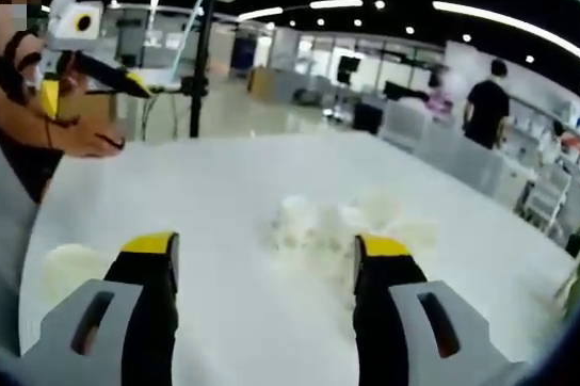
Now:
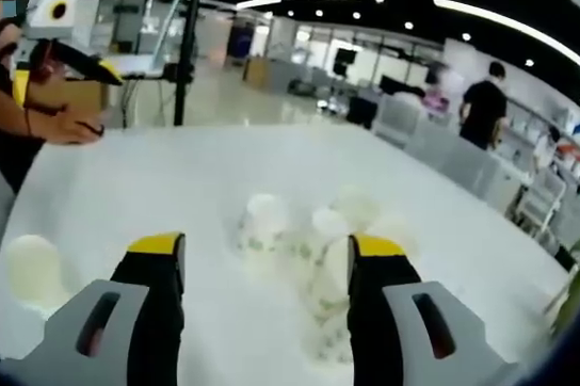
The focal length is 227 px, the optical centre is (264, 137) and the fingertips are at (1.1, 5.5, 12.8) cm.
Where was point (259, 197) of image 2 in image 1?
[292, 199]
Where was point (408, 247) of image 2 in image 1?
[422, 245]
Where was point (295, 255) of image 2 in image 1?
[325, 250]
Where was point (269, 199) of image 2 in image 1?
[301, 201]
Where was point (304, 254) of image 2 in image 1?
[334, 248]
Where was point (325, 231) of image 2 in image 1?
[353, 227]
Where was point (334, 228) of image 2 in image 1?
[360, 224]
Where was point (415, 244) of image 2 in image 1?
[432, 237]
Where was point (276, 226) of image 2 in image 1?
[309, 224]
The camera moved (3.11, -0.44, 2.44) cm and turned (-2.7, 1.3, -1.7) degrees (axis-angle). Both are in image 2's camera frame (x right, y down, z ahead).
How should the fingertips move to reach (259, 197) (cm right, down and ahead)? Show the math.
Match in image 1: (292, 199)
Lens distortion: small
With the camera's turn undone = (292, 199) rotated by (2.7, -1.3, 1.7) degrees = (285, 188)
Parallax in x = 285 - 259 = 26 px
Pixels from centre = 285 - 264 = 21 px
Depth = (focal length * move right - pixels from centre * move ahead) / parallax = (227 * 3.11 - 21 * 2.44) / 26 = (705.97 - 51.24) / 26 = 654.73 / 26 = 25.2 cm
Right of the camera ~ -0.5 cm
Down from the camera ~ 6.9 cm
From the fingertips = (right, down, depth) - fingertips = (-0.5, 6.9, 25.2) - (1.1, 5.5, 12.8) = (-1.6, 1.4, 12.4) cm
Between the fingers? no
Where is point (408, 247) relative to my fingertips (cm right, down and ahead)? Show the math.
Match in image 1: (422, 245)
Lens distortion: too large to triangulate
Estimated depth ~ 21.5 cm
Right of the camera ~ 18.0 cm
Down from the camera ~ 13.7 cm
From the fingertips = (right, down, depth) - fingertips = (18.0, 13.7, 21.5) - (1.1, 5.5, 12.8) = (16.9, 8.2, 8.7) cm
Between the fingers? no
